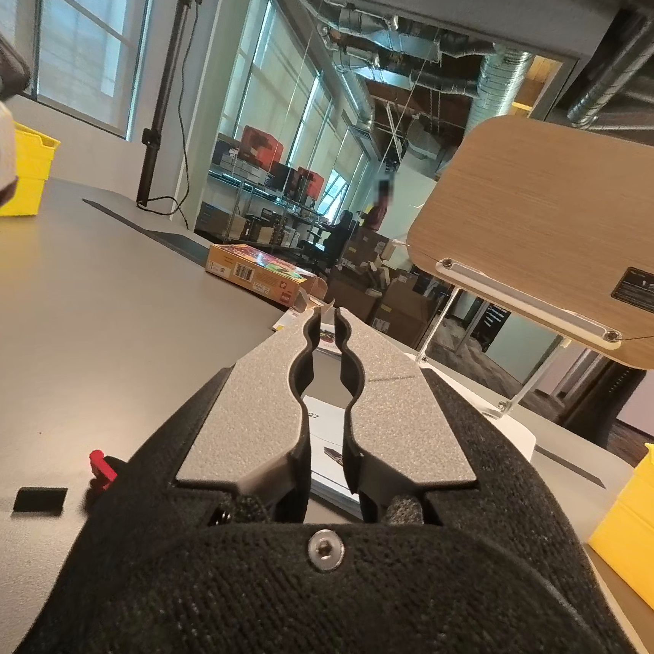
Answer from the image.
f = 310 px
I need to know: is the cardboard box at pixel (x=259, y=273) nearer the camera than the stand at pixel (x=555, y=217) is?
no
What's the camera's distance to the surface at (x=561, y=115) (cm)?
286.2 cm
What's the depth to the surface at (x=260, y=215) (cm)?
493.7 cm
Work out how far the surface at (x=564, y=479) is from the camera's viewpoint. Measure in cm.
35.8 cm
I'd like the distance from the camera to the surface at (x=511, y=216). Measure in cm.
39.8 cm
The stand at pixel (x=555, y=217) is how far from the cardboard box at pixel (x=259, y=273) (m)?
0.408 m
